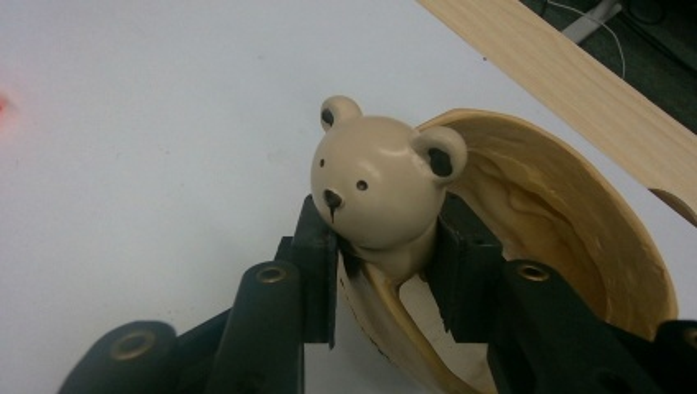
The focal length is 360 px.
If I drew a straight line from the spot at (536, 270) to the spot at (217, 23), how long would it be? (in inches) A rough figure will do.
8 inches.
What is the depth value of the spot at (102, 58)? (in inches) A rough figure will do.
7 inches.
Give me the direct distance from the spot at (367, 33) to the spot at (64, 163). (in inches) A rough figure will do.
7 inches.
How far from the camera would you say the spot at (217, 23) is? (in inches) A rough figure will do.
8 inches.
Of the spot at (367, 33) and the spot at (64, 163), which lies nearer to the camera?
The spot at (64, 163).
